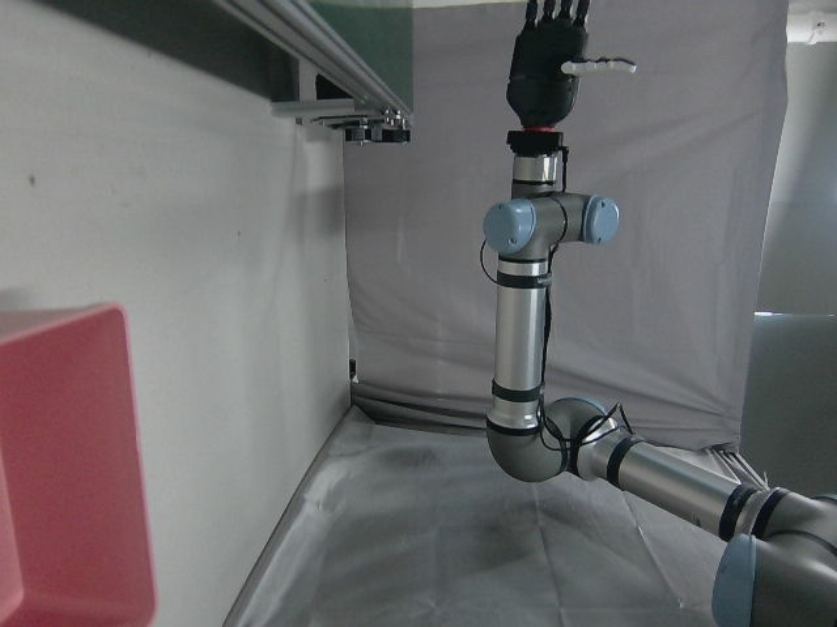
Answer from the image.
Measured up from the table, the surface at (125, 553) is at 8.6 cm.
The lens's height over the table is 34.4 cm.
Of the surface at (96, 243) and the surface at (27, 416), the surface at (27, 416) is higher.
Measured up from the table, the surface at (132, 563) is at 9.0 cm.
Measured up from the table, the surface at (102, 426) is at 8.3 cm.
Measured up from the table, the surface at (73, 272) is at 0.0 cm.
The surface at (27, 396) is 3.7 cm above the table.
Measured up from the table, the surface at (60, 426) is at 5.5 cm.
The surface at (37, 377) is 4.6 cm above the table.
